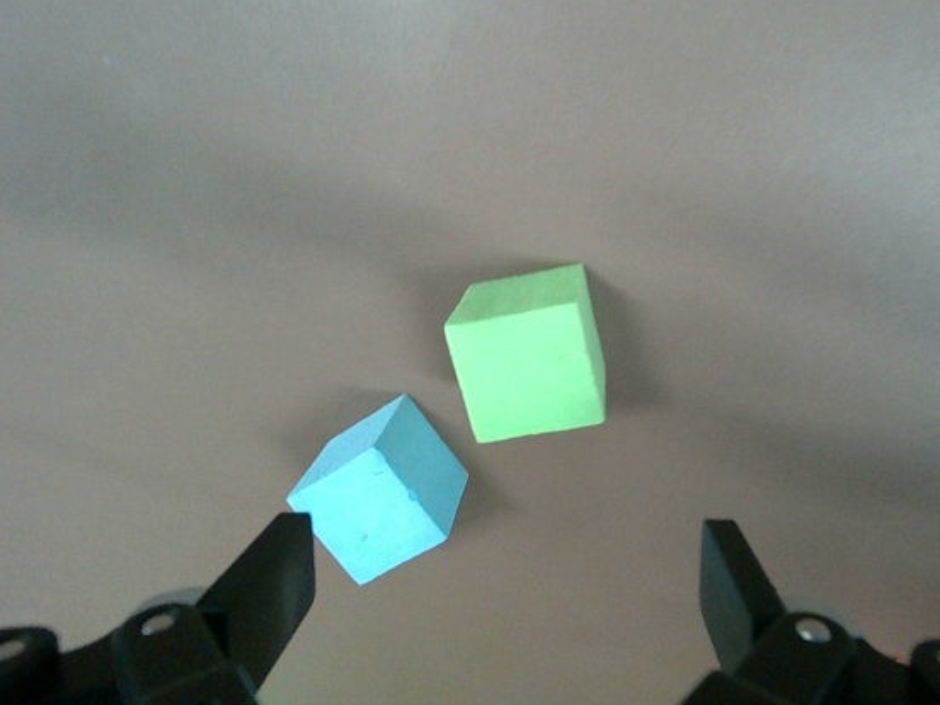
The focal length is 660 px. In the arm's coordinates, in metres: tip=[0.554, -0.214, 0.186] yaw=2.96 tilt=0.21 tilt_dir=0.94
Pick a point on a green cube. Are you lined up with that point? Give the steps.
Green cube: at (523, 346)
Spot straight below the gripper: (553, 361)
Offset right in the picture ≈ -0.013 m
Offset up in the picture ≈ 0.007 m
Picture right, in the arm's axes = (cos(yaw), sin(yaw)) = (cos(2.96), sin(2.96)) = (-0.984, 0.181)
Picture up, in the arm's axes = (-sin(yaw), cos(yaw)) = (-0.181, -0.984)
Move = offset right × picture right + offset up × picture up = -0.013 × (-0.984, 0.181) + 0.007 × (-0.181, -0.984) = (0.012, -0.009) m
New position = tip + move = (0.554, -0.214) + (0.012, -0.009) = (0.566, -0.223) m
Length of the move = √(0.012² + (-0.009)²) = 0.015 m
Lined up (within 0.02 m)? 0.015 < 0.02, so yes
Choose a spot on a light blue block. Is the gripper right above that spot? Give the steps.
Light blue block: at (380, 492)
Spot straight below the gripper: (553, 361)
Offset right in the picture ≈ -0.087 m
Offset up in the picture ≈ -0.072 m
Picture right, in the arm's axes = (cos(yaw), sin(yaw)) = (cos(2.96), sin(2.96)) = (-0.984, 0.181)
Picture up, in the arm's axes = (-sin(yaw), cos(yaw)) = (-0.181, -0.984)
Move = offset right × picture right + offset up × picture up = -0.087 × (-0.984, 0.181) + (-0.072) × (-0.181, -0.984) = (0.099, 0.055) m
New position = tip + move = (0.554, -0.214) + (0.099, 0.055) = (0.653, -0.159) m
Length of the move = √(0.099² + 0.055²) = 0.113 m
Lined up (within 0.02 m)? 0.113 ≥ 0.02, so no
